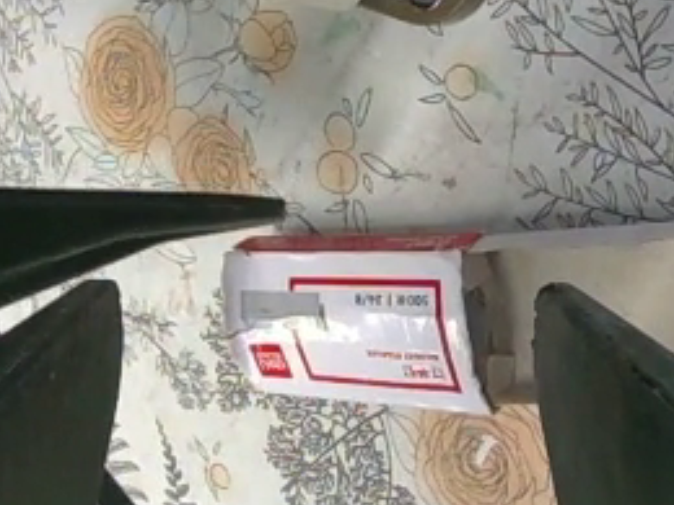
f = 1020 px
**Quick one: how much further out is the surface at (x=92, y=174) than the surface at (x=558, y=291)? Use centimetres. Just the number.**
17.1

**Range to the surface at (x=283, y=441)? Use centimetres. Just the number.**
27.9

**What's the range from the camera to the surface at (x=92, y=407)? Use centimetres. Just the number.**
13.2

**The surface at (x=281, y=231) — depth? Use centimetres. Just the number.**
26.5

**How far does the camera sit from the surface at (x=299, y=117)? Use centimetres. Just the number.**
25.4

